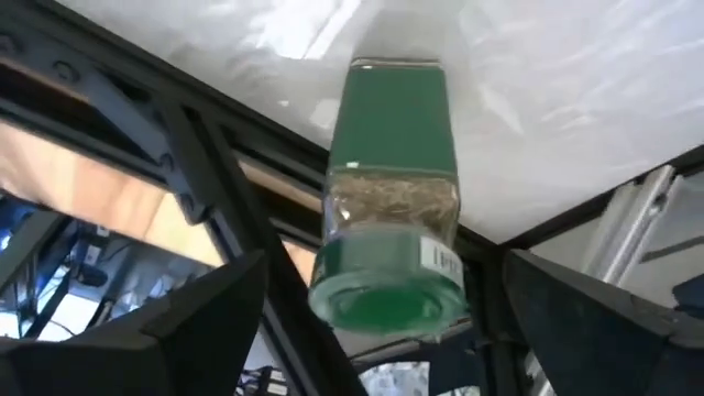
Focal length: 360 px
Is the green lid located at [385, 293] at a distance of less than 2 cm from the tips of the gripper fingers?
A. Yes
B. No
A. Yes

